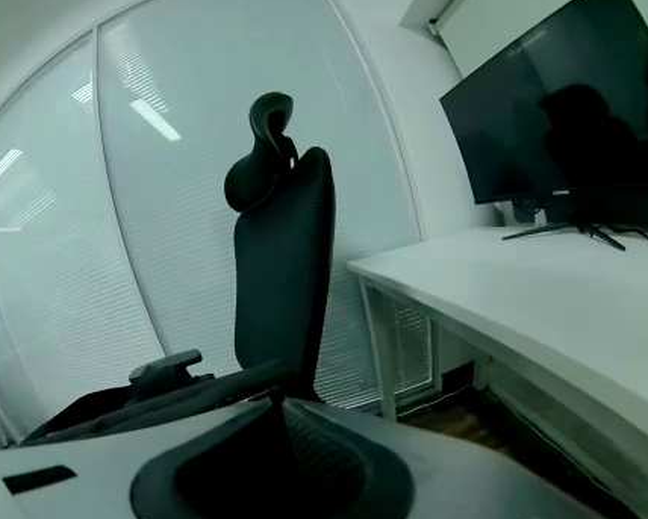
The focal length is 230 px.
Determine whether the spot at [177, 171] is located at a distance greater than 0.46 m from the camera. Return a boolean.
True
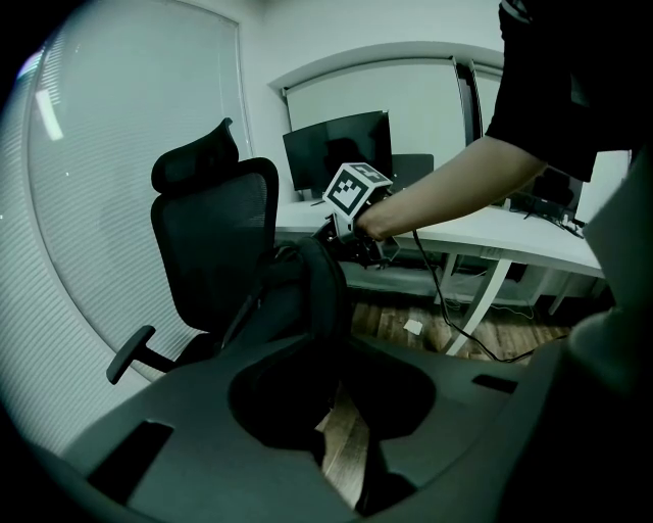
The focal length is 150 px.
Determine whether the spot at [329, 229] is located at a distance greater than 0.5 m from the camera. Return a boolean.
False
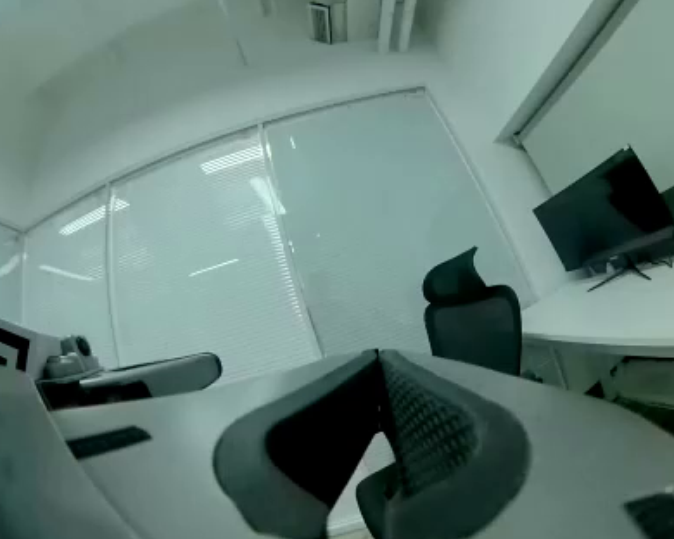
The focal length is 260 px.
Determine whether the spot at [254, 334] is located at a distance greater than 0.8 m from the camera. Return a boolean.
True
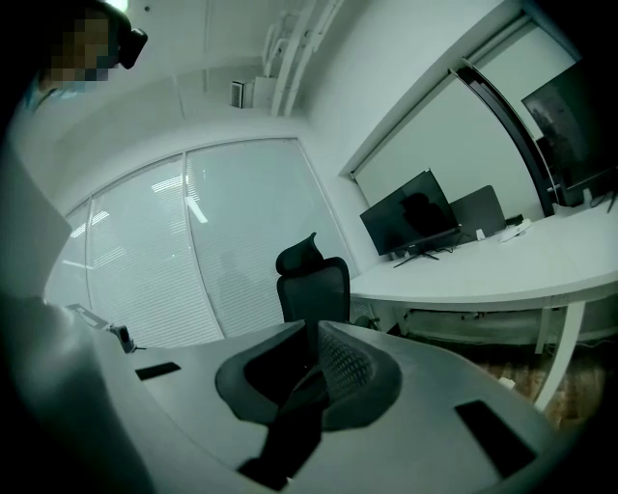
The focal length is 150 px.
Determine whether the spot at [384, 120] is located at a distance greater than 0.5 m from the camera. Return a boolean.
True
